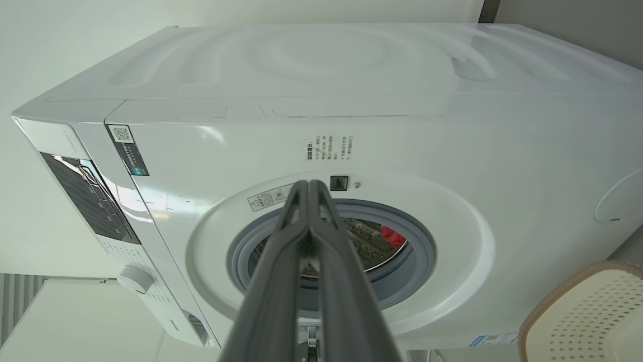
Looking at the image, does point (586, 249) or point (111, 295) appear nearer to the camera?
point (586, 249)

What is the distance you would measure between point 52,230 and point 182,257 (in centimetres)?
134.0

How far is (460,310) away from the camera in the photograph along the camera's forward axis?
0.54m

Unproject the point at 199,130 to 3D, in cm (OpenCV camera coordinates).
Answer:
(-12.3, -5.1, 26.8)

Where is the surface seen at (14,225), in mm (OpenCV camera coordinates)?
(-1462, 215, 1167)

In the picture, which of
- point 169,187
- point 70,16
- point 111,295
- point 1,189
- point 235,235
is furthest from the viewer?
point 111,295

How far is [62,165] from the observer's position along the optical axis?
305 millimetres

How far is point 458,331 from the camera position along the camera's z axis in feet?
1.98

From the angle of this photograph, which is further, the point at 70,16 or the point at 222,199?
the point at 70,16

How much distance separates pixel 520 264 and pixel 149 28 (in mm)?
1000

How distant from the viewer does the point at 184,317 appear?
545 millimetres

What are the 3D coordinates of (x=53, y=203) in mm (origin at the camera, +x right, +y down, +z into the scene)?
(-1164, 102, 1095)

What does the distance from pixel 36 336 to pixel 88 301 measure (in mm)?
269

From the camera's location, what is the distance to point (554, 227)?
1.280ft

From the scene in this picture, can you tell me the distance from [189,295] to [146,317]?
1.22 metres

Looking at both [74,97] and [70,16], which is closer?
[74,97]

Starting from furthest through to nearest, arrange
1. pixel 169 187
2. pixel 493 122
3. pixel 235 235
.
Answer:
pixel 235 235, pixel 169 187, pixel 493 122

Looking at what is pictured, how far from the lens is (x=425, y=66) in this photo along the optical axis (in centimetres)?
39.6

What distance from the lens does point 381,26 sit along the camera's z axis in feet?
2.13

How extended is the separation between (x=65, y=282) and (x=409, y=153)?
2.08 m

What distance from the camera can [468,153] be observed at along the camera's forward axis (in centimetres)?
30.2

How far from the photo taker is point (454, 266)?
0.48m

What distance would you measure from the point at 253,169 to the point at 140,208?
16.9 cm
